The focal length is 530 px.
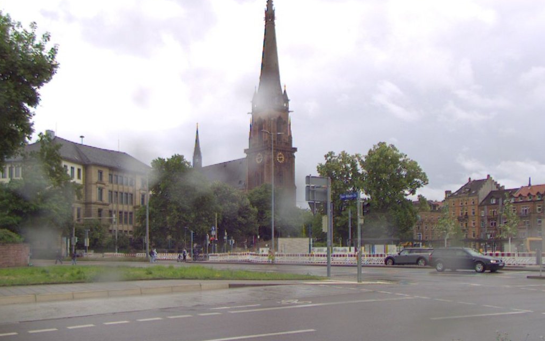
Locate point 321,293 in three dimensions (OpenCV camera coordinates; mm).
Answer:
(1269, 3098, 13706)

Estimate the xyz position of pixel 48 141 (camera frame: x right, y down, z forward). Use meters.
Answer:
(-27.83, -3.50, 63.59)

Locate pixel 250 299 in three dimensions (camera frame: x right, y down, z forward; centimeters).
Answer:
(-54, 301, 1254)

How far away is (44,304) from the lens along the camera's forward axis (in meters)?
13.2

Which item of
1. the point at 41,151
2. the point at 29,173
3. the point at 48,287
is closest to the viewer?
the point at 48,287

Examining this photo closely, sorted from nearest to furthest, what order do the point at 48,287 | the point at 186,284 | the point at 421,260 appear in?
1. the point at 48,287
2. the point at 186,284
3. the point at 421,260

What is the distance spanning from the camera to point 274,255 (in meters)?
58.2

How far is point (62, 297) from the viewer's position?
1350cm

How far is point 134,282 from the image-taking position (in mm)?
14876

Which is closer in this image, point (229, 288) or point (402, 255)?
point (229, 288)

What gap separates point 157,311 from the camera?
33.7ft

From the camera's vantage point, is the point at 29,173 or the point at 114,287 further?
the point at 29,173

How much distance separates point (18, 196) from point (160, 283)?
151 feet

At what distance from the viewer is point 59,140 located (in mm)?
63814

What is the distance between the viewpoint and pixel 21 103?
1843cm

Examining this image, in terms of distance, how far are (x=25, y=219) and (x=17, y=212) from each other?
121 cm

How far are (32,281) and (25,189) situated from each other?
45851 millimetres

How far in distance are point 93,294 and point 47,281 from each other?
87.2 inches

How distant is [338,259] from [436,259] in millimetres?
15716

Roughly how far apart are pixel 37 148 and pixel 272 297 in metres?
57.6

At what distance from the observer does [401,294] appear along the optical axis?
14.0 metres

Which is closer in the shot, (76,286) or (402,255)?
(76,286)

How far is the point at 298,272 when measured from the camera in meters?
22.1
